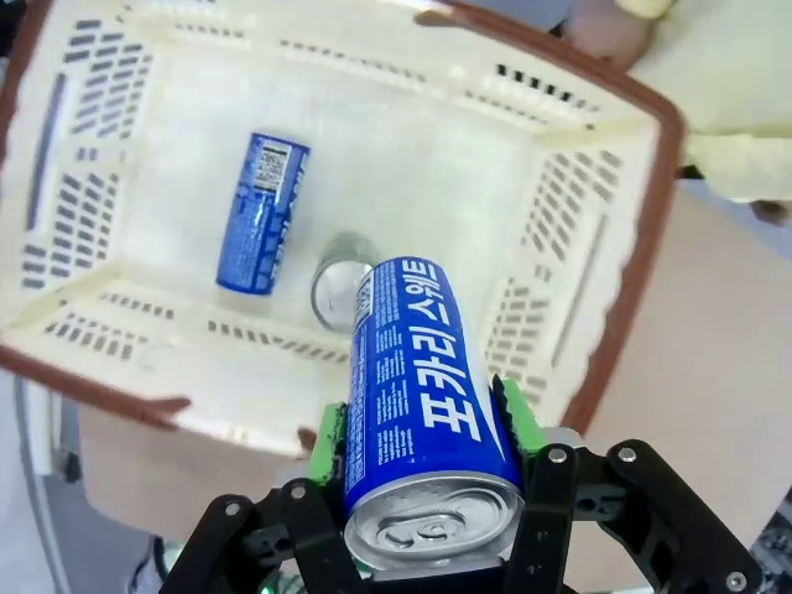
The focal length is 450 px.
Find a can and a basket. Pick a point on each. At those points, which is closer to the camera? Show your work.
Can: at (433, 479), depth ≈ 9.7 cm
Basket: at (477, 147), depth ≈ 38.4 cm
Depths: 9.7 < 38.4
Answer: can
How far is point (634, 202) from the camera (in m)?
0.227
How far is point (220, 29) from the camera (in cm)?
27.7
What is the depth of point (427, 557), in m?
0.103
